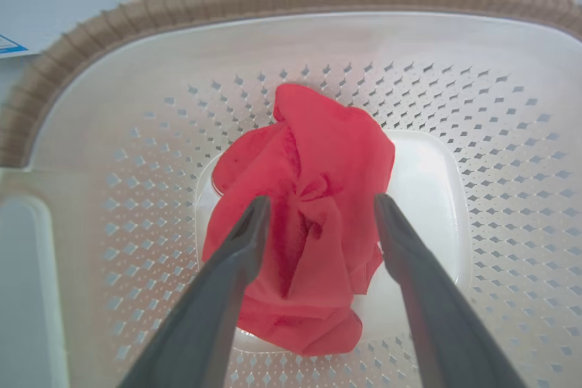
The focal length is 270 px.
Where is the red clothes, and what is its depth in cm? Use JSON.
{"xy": [303, 215], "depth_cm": 14.8}
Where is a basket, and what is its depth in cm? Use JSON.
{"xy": [525, 162], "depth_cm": 20.8}
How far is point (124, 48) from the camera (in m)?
0.113
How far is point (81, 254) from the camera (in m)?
0.116
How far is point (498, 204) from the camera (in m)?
0.240
